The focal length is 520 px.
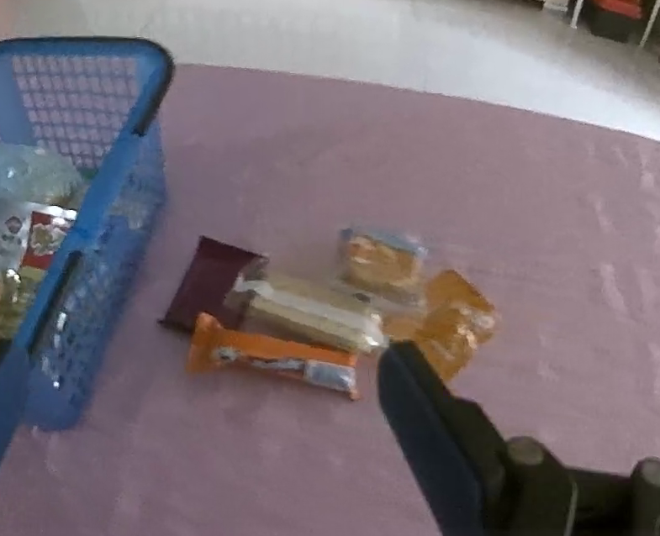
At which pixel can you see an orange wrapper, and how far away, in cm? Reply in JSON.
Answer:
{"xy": [269, 359], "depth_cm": 30.4}

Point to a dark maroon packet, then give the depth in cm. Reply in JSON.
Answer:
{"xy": [210, 284], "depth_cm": 34.9}

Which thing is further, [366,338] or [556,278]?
[556,278]

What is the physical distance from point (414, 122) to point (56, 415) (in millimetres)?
380

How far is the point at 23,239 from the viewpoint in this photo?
29.9 centimetres

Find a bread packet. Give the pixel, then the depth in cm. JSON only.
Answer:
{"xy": [378, 259], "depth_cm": 34.7}

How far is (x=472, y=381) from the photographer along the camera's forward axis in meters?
0.333

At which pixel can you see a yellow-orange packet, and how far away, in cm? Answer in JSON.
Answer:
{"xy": [454, 317], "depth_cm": 35.1}

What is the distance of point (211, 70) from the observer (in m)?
0.484

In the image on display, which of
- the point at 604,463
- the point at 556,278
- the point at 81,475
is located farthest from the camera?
the point at 556,278

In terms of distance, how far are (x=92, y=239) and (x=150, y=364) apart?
0.115m

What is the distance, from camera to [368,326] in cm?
32.4

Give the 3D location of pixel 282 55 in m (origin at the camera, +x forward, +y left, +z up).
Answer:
(1.220, 0.106, 0.532)

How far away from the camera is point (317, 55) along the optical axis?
122.9cm

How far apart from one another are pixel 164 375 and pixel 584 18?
1695mm

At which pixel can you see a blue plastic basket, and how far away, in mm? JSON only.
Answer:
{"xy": [67, 49], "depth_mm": 308}

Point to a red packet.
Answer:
(42, 242)

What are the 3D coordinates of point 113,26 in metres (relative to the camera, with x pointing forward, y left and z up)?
(1.272, 0.605, 0.699)

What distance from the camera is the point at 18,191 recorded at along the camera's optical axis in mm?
312

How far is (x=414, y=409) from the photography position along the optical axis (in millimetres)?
102

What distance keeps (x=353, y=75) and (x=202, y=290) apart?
3.240ft

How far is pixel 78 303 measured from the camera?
250 millimetres

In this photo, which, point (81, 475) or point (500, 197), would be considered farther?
point (500, 197)
